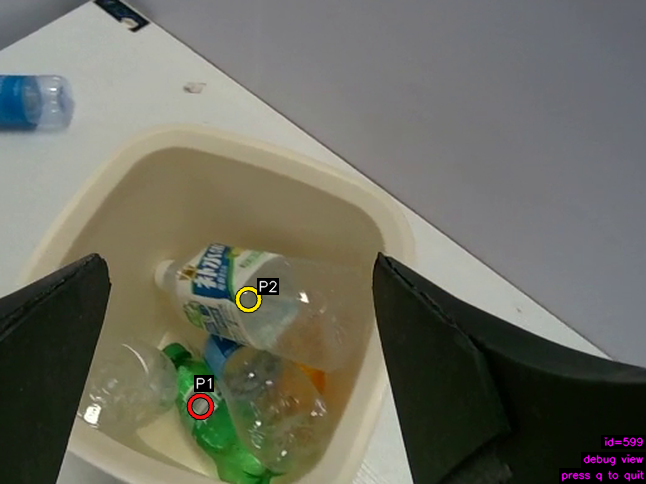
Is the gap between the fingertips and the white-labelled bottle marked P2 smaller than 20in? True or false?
true
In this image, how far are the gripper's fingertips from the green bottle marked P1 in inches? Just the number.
12.5
